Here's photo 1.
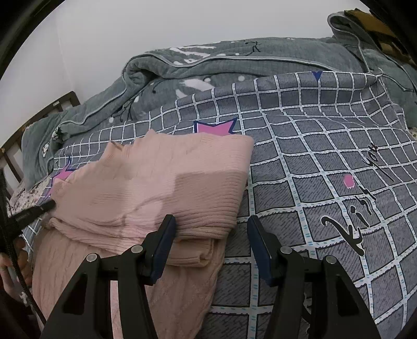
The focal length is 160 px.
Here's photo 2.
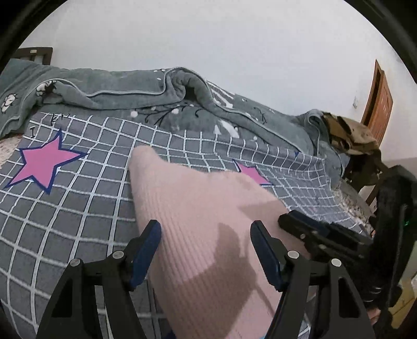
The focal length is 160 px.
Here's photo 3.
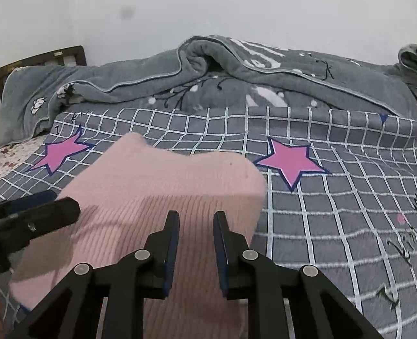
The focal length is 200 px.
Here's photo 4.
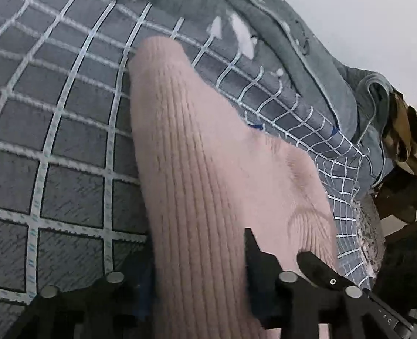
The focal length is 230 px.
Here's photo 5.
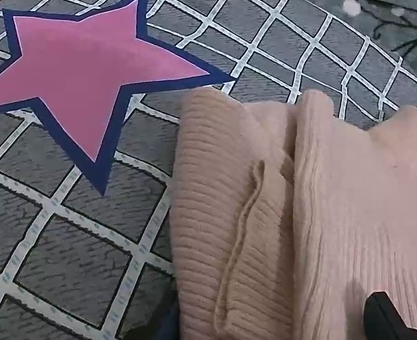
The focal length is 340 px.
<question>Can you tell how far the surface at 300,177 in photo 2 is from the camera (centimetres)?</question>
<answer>54 centimetres</answer>
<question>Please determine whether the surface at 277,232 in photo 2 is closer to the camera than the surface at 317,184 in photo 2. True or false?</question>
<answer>true</answer>
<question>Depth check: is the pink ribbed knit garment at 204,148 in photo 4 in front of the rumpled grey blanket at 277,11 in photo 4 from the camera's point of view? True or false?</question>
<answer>true</answer>
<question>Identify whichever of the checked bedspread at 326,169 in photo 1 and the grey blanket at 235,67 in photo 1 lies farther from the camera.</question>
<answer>the grey blanket</answer>
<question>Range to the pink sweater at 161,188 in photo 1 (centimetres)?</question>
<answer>16 centimetres</answer>
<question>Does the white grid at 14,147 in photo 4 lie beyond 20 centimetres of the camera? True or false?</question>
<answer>false</answer>
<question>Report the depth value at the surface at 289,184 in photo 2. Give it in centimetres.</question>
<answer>43 centimetres</answer>
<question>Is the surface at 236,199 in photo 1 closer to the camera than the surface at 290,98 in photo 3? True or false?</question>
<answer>true</answer>
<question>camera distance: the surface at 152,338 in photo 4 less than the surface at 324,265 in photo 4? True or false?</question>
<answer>true</answer>
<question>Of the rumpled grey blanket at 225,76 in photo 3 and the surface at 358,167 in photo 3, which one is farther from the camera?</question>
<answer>the rumpled grey blanket at 225,76 in photo 3</answer>
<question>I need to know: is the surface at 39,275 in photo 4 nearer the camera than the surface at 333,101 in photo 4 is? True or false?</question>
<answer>true</answer>
